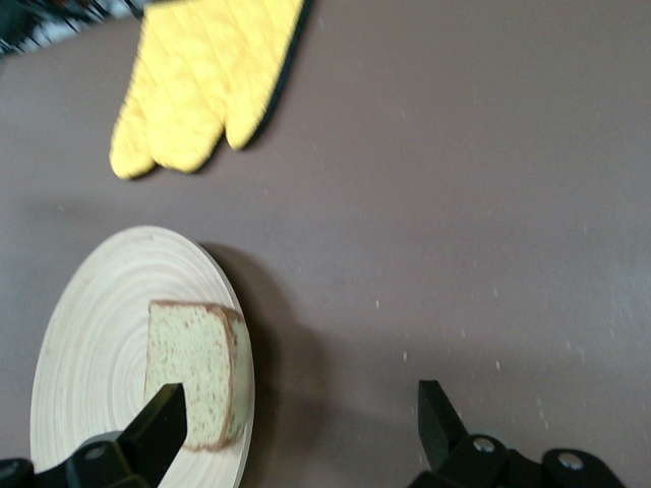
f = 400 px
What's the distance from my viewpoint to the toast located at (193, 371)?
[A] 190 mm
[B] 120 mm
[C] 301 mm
[C] 301 mm
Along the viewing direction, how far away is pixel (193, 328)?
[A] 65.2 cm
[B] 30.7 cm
[B] 30.7 cm
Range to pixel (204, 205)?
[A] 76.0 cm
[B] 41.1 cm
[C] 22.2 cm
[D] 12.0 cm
[B] 41.1 cm
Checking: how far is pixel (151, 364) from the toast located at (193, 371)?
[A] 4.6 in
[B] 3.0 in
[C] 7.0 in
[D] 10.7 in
[B] 3.0 in
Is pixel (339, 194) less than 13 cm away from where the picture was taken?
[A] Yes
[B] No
[B] No
